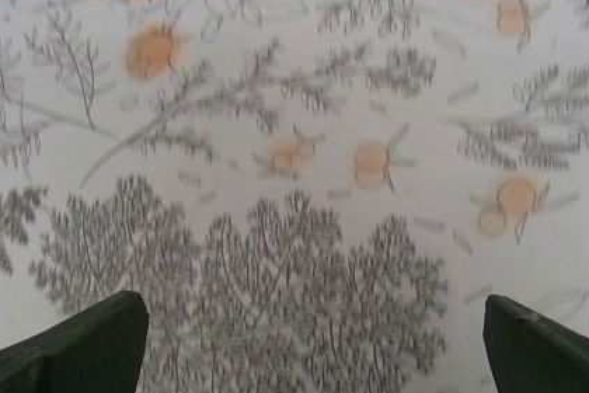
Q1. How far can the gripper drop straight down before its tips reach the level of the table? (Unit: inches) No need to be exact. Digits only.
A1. 1

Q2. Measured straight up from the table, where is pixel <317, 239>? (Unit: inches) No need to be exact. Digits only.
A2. 0

